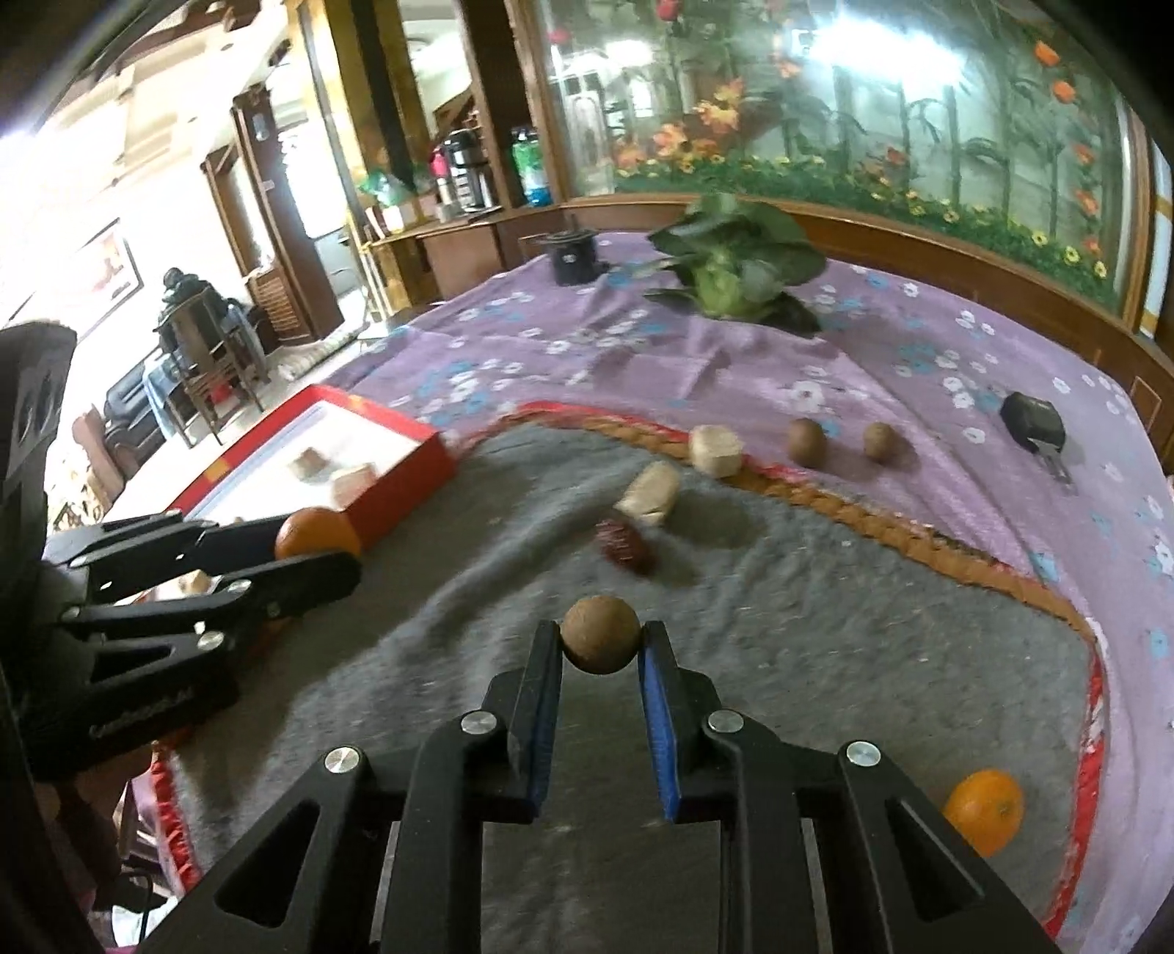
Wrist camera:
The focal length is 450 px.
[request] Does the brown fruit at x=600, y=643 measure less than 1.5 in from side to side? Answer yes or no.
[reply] yes
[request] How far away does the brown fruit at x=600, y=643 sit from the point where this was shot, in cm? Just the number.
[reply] 10.8
